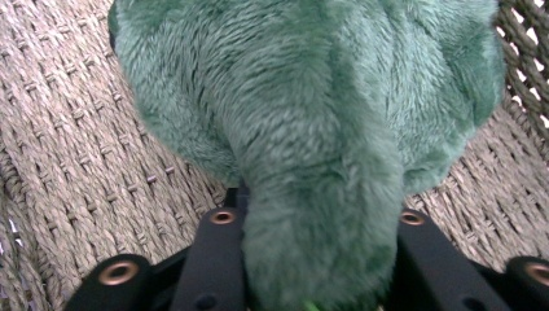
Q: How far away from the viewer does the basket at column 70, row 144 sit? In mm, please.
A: ~145 mm.
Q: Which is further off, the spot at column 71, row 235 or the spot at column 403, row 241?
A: The spot at column 71, row 235.
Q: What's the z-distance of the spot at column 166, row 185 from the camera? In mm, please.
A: ~144 mm.
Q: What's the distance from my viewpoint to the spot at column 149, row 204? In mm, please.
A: ~142 mm.
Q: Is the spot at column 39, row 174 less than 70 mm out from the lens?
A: No.
